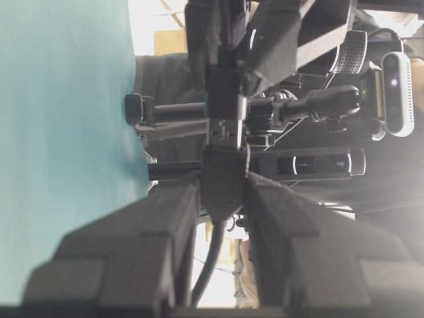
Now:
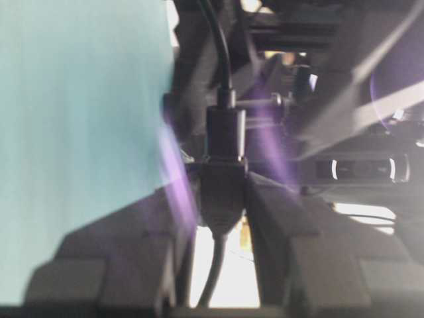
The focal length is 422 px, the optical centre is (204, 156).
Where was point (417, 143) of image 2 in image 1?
[373, 138]
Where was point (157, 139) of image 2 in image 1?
[120, 139]
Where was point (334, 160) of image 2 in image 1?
[294, 156]
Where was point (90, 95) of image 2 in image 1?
[48, 91]
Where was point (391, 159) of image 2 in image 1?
[348, 154]
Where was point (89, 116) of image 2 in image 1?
[47, 112]
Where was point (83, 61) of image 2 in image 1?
[40, 56]
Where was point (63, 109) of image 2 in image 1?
[19, 103]
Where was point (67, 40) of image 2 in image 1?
[23, 34]
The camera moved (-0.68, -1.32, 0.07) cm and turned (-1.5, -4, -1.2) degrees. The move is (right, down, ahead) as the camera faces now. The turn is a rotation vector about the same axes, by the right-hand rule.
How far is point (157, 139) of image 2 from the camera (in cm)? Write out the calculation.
Same point in image 1: (120, 139)
Lens distortion: small
Without the rotation = (120, 139) rotated by (1.5, 4, 1.2) degrees = (151, 127)
Shift in y = 127 - 139 = -12 px
Pixels from centre = 127 - 156 = -29 px
Depth = (focal length * move down - pixels from centre * move ahead) / shift = (422 * (-1.32) - (-29) * 0.07) / (-12) = (-557.04 - (-2.03)) / (-12) = -555.01 / (-12) = 46.3 cm
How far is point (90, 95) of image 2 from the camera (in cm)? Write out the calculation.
Same point in image 1: (48, 91)
Lens distortion: small
Without the rotation = (48, 91) rotated by (1.5, 4, 1.2) degrees = (82, 78)
Shift in y = 78 - 95 = -17 px
Pixels from centre = 78 - 156 = -78 px
Depth = (focal length * move down - pixels from centre * move ahead) / shift = (422 * (-1.32) - (-78) * 0.07) / (-17) = (-557.04 - (-5.46)) / (-17) = -551.58 / (-17) = 32.4 cm
